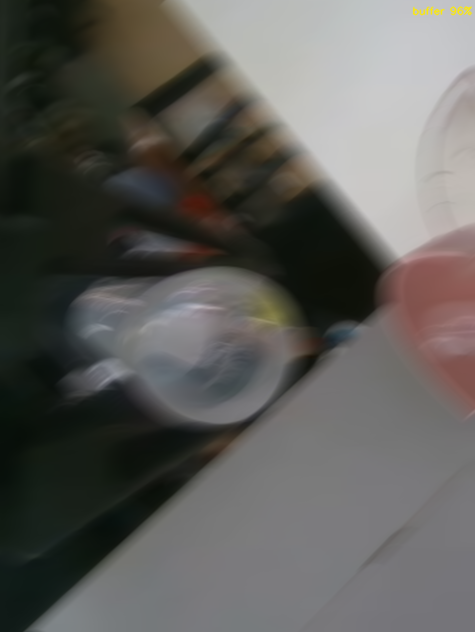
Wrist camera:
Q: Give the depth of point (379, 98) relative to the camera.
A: 0.243 meters
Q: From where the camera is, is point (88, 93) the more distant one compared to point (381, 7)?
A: Yes
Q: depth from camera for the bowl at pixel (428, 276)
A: 0.232 meters
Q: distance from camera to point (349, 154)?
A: 0.309 meters
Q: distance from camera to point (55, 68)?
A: 1.889 meters
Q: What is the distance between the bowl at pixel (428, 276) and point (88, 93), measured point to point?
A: 2.170 meters
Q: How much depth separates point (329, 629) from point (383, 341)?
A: 0.341 meters
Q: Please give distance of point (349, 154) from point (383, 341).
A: 0.439 meters
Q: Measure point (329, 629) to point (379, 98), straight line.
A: 0.390 meters
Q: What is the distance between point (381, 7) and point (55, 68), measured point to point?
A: 2.156 meters
